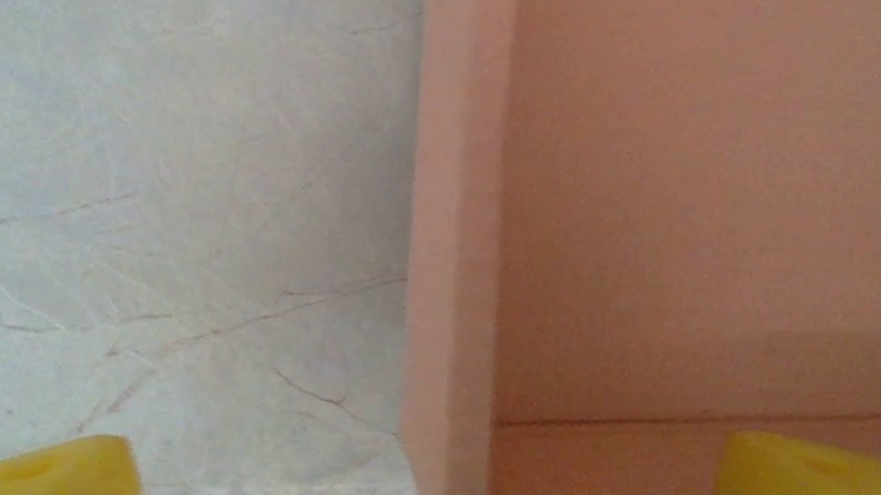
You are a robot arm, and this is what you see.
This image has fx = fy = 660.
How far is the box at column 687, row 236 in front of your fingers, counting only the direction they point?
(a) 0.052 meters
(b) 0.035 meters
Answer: (a)
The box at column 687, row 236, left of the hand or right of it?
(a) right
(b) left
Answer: (a)
